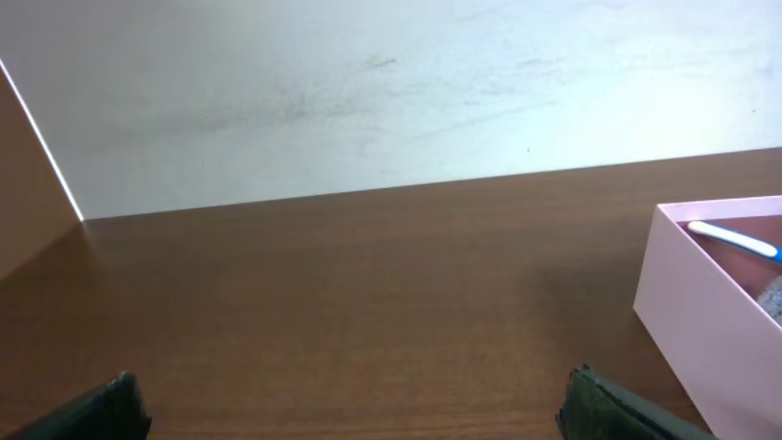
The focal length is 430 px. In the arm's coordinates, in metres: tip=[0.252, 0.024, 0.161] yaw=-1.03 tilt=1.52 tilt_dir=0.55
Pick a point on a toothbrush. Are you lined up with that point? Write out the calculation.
Toothbrush: pixel (733, 238)
Spot straight below the gripper: below the picture
Error right in the picture ≈ 0.239 m
Error up in the picture ≈ 0.186 m
Picture right, in the arm's axes = (cos(yaw), sin(yaw)) = (cos(-1.03), sin(-1.03)) = (0.515, -0.857)
Picture up, in the arm's axes = (-sin(yaw), cos(yaw)) = (0.857, 0.515)
Move = error right * picture right + error up * picture up = 0.239 * (0.515, -0.857) + 0.186 * (0.857, 0.515) = (0.282, -0.109) m
Target = tip + move = (0.252, 0.024) + (0.282, -0.109) = (0.534, -0.085) m
Distance to move = sqrt(0.282^2 + (-0.109)^2) = 0.302 m
Lined up (within 0.02 m)? 0.302 >= 0.02, so no
